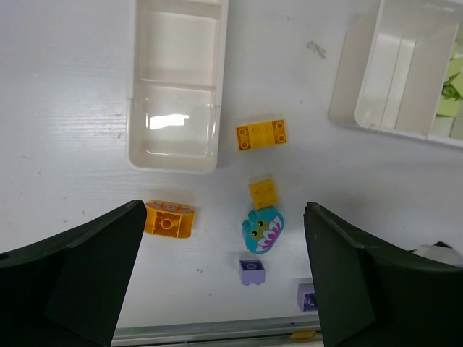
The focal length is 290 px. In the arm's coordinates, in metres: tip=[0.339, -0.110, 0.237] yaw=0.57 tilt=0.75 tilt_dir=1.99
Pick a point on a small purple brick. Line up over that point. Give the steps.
Small purple brick: pixel (251, 269)
Spot straight below the gripper: (206, 169)
Error right in the picture ≈ 0.060 m
Error up in the picture ≈ -0.140 m
Picture right, in the arm's axes = (cos(yaw), sin(yaw)) = (cos(0.57), sin(0.57)) = (0.842, 0.540)
Picture up, in the arm's axes = (-sin(yaw), cos(yaw)) = (-0.540, 0.842)
Move = error right × picture right + error up × picture up = 0.060 × (0.842, 0.540) + (-0.140) × (-0.540, 0.842) = (0.126, -0.085) m
New position = tip + move = (0.339, -0.110) + (0.126, -0.085) = (0.465, -0.195) m
Length of the move = √(0.126² + (-0.085)²) = 0.152 m
Lined up before the move (within 0.02 m)? 0.152 ≥ 0.02, so no
